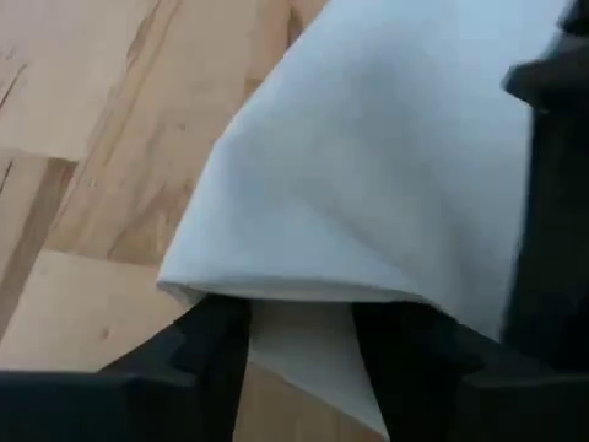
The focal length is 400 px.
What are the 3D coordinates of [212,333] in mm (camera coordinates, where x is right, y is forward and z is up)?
(-15, 70, -20)

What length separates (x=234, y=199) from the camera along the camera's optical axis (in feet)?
0.332

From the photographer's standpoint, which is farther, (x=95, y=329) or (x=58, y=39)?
(x=58, y=39)

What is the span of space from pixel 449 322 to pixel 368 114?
0.202 ft

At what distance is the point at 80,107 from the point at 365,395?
0.130 m

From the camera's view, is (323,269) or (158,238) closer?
(323,269)

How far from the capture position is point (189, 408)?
0.051 m

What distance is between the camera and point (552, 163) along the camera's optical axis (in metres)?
0.084

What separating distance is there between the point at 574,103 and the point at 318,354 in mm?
78

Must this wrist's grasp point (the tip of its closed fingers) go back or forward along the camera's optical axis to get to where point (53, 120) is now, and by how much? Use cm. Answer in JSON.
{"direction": "forward", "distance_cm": 2.1}

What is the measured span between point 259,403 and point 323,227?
4.9cm

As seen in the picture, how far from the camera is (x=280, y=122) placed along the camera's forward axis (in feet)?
0.358

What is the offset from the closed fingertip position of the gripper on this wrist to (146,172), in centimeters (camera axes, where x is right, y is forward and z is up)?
(-5.1, 1.7, 3.6)

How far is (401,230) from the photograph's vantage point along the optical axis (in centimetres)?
10.6

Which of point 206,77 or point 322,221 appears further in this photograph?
point 206,77

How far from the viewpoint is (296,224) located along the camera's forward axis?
100 mm

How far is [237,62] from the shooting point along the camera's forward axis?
0.500ft

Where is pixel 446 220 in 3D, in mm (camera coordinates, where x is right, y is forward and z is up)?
(40, 109, 0)

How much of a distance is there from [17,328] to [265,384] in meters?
0.069

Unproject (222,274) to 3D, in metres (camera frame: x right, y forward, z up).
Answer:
(-0.017, 0.091, -0.012)

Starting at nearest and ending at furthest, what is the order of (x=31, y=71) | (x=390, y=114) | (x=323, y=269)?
(x=323, y=269) < (x=390, y=114) < (x=31, y=71)

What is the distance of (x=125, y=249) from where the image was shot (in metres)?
0.114

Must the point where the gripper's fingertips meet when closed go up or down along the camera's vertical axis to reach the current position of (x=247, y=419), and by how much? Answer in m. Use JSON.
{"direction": "down", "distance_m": 0.031}

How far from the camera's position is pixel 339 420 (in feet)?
0.341

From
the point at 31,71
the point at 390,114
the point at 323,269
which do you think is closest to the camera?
the point at 323,269

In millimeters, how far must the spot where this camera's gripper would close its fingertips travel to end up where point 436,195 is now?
45

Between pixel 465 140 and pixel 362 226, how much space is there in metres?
0.040
